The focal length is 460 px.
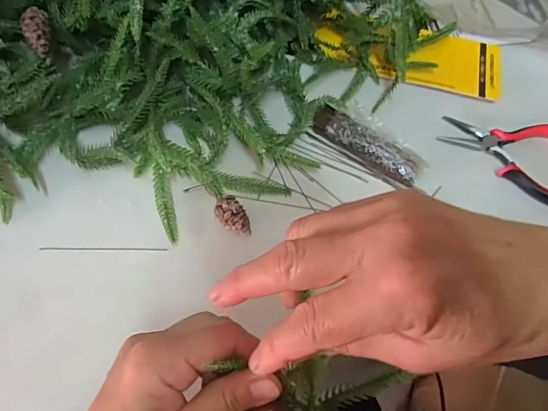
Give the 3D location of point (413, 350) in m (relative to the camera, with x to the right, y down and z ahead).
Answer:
(0.056, 0.060, 0.191)

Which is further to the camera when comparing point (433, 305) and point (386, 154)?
point (386, 154)

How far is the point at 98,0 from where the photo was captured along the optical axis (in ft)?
1.20

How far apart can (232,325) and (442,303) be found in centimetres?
10.5

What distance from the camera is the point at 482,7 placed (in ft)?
1.70

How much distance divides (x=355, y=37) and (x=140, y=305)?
31.4 cm

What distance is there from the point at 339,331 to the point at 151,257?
0.22 meters

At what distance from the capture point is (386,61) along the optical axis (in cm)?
46.3

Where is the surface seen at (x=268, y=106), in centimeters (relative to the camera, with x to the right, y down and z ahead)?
(-0.7, -9.4, 43.8)

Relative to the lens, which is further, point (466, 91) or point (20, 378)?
point (466, 91)

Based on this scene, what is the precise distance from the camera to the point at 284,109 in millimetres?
435

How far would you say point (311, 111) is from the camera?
42.3 cm

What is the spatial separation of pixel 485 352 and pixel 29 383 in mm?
292

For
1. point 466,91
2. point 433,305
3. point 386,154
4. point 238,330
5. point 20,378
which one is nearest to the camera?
point 433,305

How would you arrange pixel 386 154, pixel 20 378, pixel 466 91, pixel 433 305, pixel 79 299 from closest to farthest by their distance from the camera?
1. pixel 433 305
2. pixel 20 378
3. pixel 79 299
4. pixel 386 154
5. pixel 466 91

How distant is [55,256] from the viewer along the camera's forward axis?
35.2 centimetres

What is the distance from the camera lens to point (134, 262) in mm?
357

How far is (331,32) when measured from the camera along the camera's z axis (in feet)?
1.57

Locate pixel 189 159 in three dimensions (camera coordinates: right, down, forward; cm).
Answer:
(-7.1, -3.8, 37.5)

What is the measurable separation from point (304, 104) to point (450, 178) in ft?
0.48

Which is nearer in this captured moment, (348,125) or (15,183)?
(15,183)

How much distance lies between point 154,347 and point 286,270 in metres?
0.08

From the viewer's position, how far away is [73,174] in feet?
1.25
